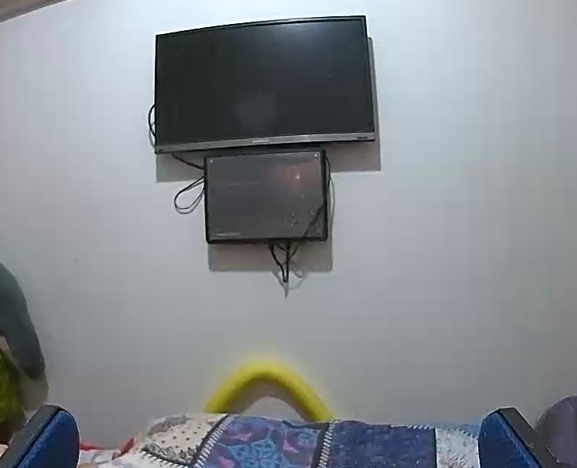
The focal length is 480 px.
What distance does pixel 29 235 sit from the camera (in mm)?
1678

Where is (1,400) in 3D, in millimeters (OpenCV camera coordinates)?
(-1089, 606, 1491)

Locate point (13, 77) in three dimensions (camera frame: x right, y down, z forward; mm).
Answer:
(-1142, -688, 1701)

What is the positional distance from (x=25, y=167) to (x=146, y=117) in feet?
1.81

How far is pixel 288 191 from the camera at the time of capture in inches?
59.22

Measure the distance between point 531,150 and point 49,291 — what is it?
1.84 metres

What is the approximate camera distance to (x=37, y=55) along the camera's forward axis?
1690mm

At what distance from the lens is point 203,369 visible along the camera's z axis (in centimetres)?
161.0

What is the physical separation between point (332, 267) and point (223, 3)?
1.03 m

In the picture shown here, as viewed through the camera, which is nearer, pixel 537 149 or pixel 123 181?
pixel 537 149

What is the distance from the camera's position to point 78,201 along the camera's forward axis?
1659 millimetres

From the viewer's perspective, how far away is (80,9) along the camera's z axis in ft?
5.47

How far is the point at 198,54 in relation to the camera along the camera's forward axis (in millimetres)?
1536

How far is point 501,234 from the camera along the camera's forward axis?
1.50 m

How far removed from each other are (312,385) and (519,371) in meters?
0.74

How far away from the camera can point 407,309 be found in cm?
154.0

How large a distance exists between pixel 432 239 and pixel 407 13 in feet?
2.64

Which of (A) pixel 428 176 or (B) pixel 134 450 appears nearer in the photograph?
(B) pixel 134 450

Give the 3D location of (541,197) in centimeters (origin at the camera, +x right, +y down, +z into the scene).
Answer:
(87.2, -14.3, 148.8)

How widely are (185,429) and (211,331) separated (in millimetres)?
795

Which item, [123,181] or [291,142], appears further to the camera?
[123,181]
